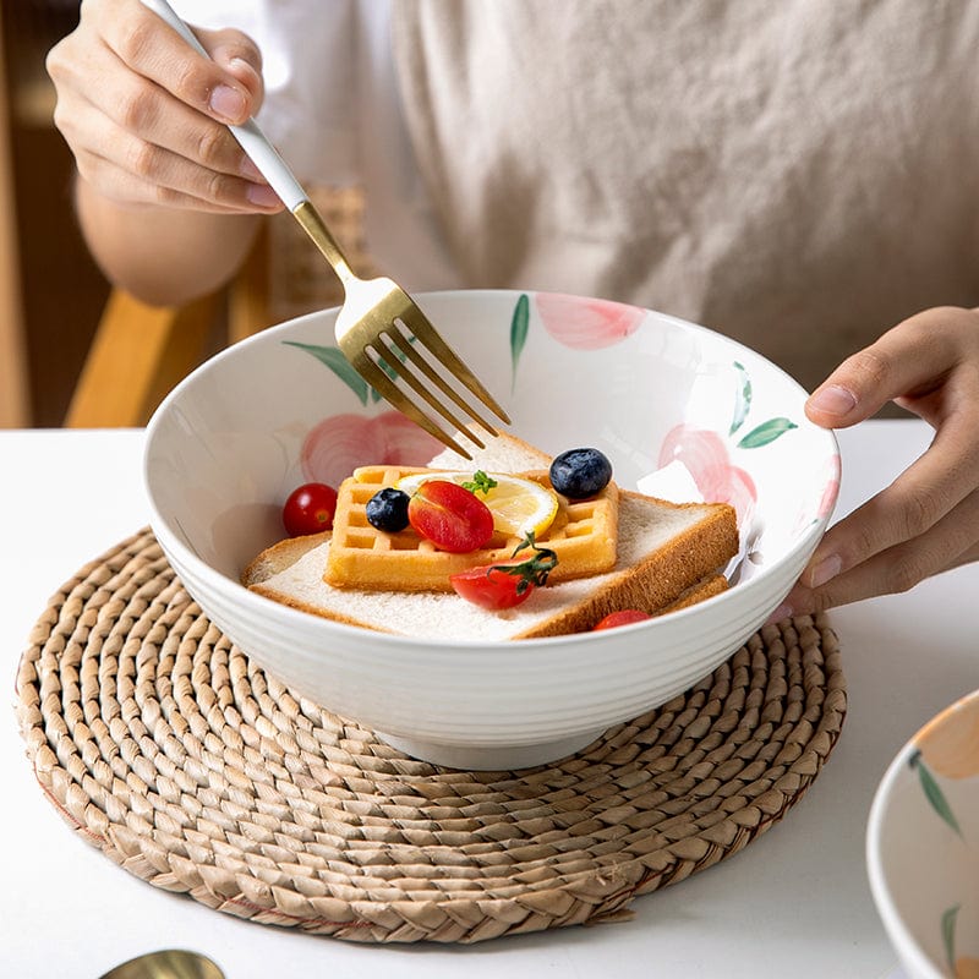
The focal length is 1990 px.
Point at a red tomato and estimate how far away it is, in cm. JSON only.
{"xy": [450, 517], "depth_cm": 62.9}
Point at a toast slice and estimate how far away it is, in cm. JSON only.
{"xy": [569, 606], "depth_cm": 61.9}
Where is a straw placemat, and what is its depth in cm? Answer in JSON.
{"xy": [378, 807], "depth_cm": 59.3}
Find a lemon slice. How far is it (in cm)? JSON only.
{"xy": [503, 501], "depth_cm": 66.2}
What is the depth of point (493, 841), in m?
0.582
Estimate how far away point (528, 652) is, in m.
0.528
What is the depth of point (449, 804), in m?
0.597
